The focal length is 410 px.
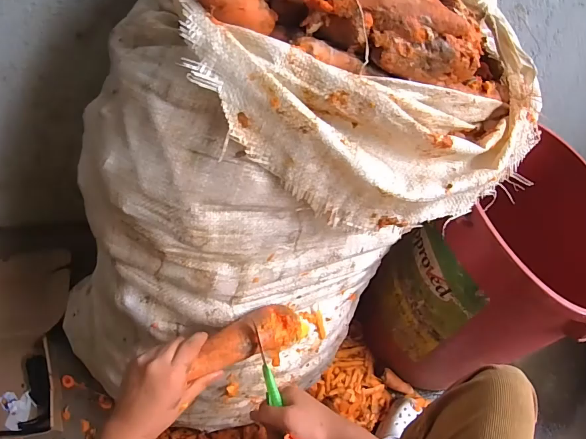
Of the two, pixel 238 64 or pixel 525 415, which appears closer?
pixel 238 64

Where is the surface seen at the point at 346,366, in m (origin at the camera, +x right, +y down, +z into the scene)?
(0.127, 0.329, 0.886)

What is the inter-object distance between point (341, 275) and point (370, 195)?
20.3 cm

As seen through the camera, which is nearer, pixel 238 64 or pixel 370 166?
pixel 238 64

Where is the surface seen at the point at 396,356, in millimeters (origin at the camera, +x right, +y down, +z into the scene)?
(235, 297, 854)

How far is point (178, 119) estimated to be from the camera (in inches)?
13.15

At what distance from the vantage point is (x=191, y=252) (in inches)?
15.44

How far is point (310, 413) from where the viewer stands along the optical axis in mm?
370

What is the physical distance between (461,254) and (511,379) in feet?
0.696

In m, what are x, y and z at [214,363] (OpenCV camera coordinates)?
(-0.077, 0.145, 0.389)

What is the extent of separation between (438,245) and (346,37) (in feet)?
1.400

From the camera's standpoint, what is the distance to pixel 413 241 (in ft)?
2.423

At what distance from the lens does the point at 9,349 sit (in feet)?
2.254

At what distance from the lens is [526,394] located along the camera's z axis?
42.0 centimetres

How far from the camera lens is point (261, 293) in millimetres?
453

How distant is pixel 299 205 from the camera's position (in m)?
0.388

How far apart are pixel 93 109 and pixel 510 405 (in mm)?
591

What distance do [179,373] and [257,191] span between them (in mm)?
182

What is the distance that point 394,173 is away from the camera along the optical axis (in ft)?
1.169

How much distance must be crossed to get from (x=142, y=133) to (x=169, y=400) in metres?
0.247

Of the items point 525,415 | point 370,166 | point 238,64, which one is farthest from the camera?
point 525,415

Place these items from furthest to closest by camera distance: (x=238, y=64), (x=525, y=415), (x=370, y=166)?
(x=525, y=415), (x=370, y=166), (x=238, y=64)
